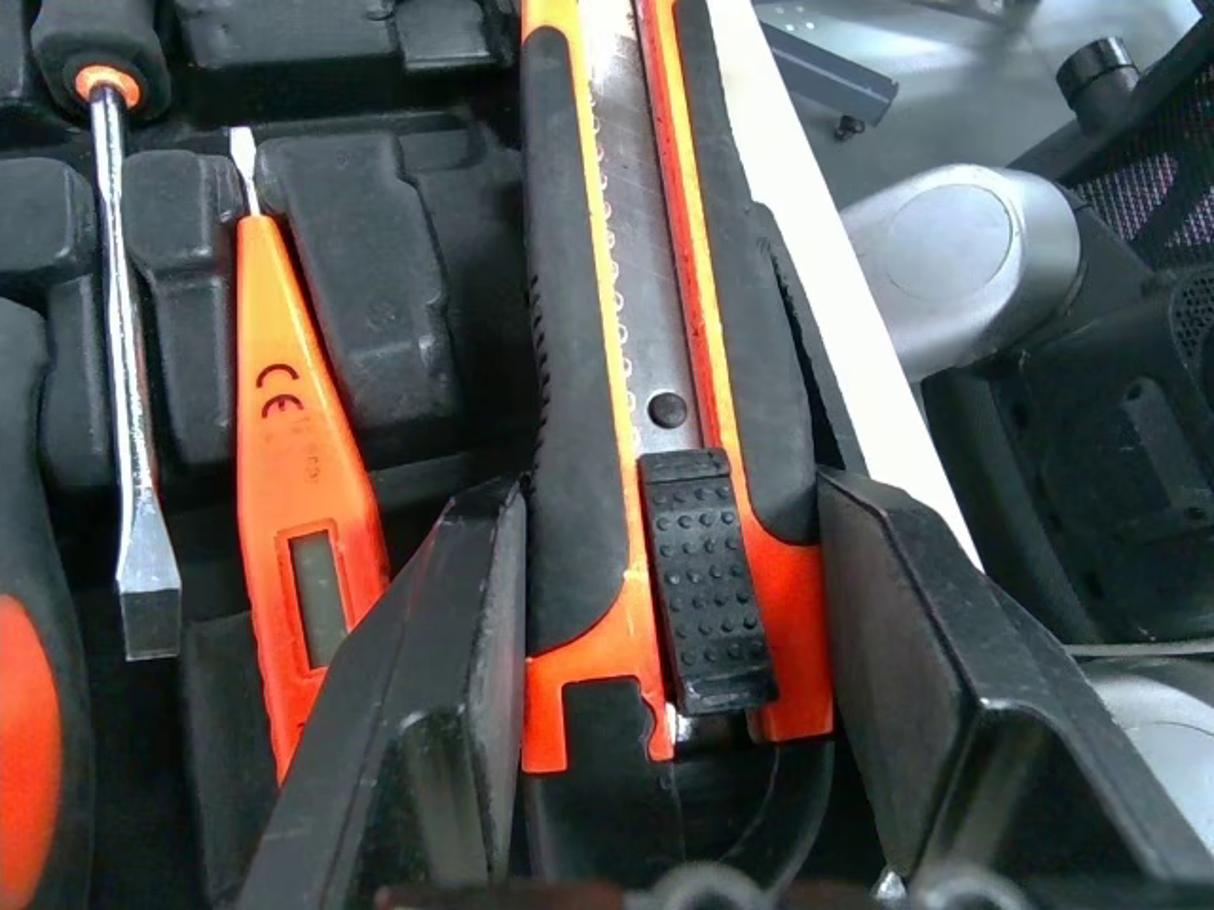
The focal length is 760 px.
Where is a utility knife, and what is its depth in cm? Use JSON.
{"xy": [655, 363], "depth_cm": 10.7}
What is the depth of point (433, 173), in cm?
13.5
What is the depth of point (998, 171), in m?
0.320
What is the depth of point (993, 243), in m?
0.309
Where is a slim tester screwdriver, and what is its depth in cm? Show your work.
Position in the image: (287, 491)
Edges: (238, 456), (353, 442)
Size in pixels = sqrt((353 - 238)^2 + (456 - 442)^2) = 116 px
Real size: about 1.5 cm
Distance = focal length * real size / size in pixels = 760 * 1.5 / 116 = 9.8 cm
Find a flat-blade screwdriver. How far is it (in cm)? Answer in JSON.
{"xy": [124, 340], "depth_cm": 10.3}
